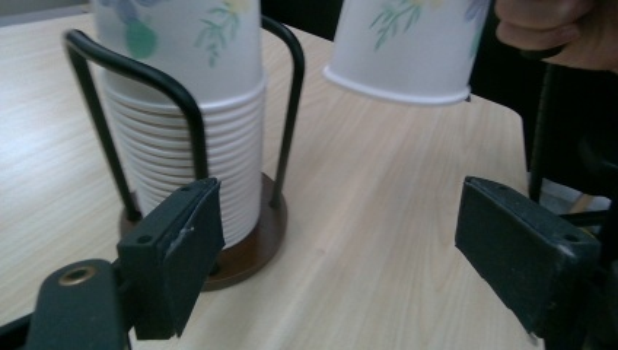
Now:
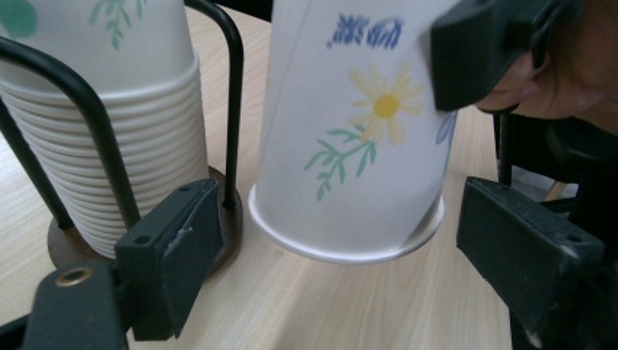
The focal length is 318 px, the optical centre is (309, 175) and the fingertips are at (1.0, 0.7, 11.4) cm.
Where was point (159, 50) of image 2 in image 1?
[242, 67]
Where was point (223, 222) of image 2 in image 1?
[269, 221]
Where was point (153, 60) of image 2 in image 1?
[237, 75]
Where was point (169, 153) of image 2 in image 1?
[239, 156]
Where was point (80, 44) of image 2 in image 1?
[185, 63]
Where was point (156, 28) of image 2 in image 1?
[243, 49]
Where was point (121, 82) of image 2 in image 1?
[211, 94]
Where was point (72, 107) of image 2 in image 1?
[170, 115]
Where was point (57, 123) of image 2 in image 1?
[155, 128]
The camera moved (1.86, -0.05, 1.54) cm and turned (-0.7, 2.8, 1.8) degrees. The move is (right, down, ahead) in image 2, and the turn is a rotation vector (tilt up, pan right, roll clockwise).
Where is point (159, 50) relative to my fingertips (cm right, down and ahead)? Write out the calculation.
Same point in image 1: (242, 67)
Lens distortion: small
Without the rotation = (242, 67) rotated by (0.7, -2.8, -1.8) degrees = (222, 64)
Parallax in x = 222 - 159 = 63 px
Pixels from centre = 222 - 309 = -87 px
Depth = (focal length × move right - pixels from centre × move ahead) / parallax = (318 × 1.86 - (-87) × 1.54) / 63 = (591.48 - (-133.98)) / 63 = 725.46 / 63 = 11.5 cm
Right of the camera = (x - centre x) × depth / focal length = (159 - 309) × 11.5 / 318 = -5.4 cm
Down from the camera = (y - centre y) × depth / focal length = (50 - 175) × 11.5 / 318 = -4.5 cm
Offset = (right, down, depth) - fingertips = (-5.4, -4.5, 11.5) - (1.0, 0.7, 11.4) = (-6.4, -5.2, 0.1) cm
Would closing now pinch that exact spot? no
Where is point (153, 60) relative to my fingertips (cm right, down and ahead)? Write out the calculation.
Same point in image 1: (237, 75)
Lens distortion: small
Without the rotation = (237, 75) rotated by (0.7, -2.8, -1.8) degrees = (217, 72)
Parallax in x = 217 - 153 = 64 px
Pixels from centre = 217 - 309 = -92 px
Depth = (focal length × move right - pixels from centre × move ahead) / parallax = (318 × 1.86 - (-92) × 1.54) / 64 = (591.48 - (-141.68)) / 64 = 733.16 / 64 = 11.5 cm
Right of the camera = (x - centre x) × depth / focal length = (153 - 309) × 11.5 / 318 = -5.6 cm
Down from the camera = (y - centre y) × depth / focal length = (60 - 175) × 11.5 / 318 = -4.2 cm
Offset = (right, down, depth) - fingertips = (-5.6, -4.2, 11.5) - (1.0, 0.7, 11.4) = (-6.6, -4.9, 0.1) cm
Would closing now pinch that exact spot? no
